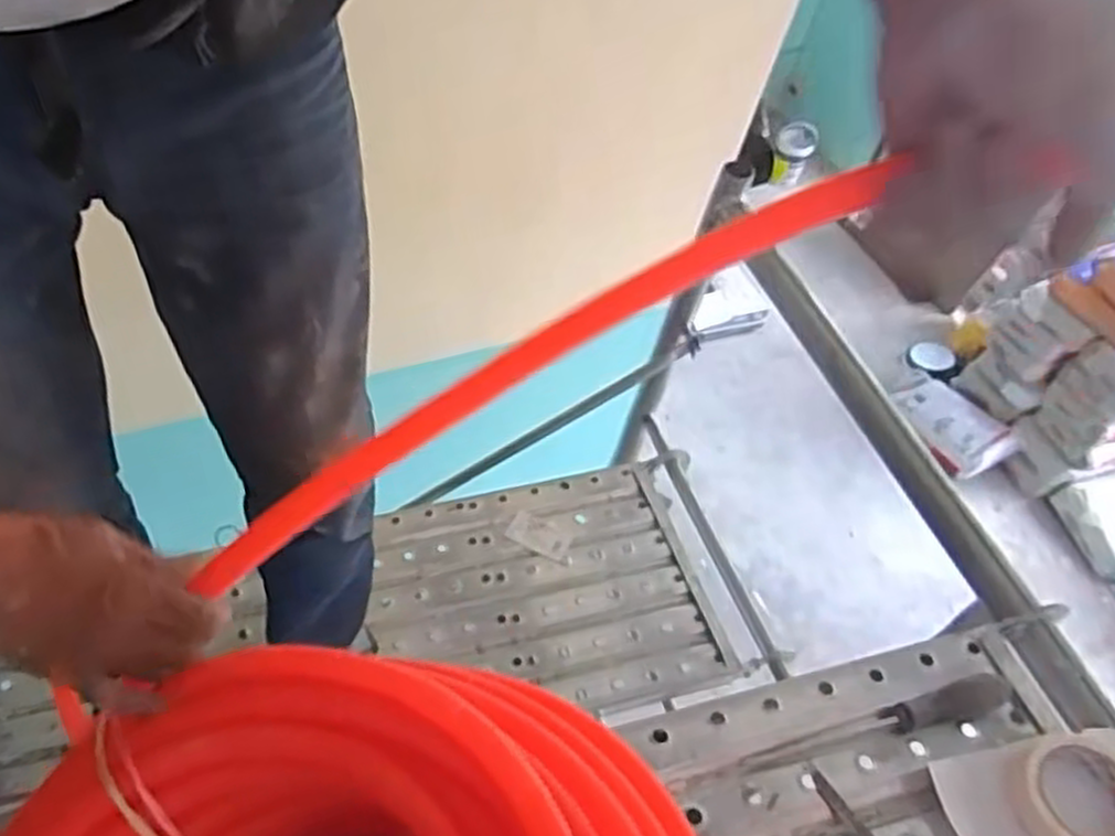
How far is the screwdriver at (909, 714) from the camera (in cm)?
69.3
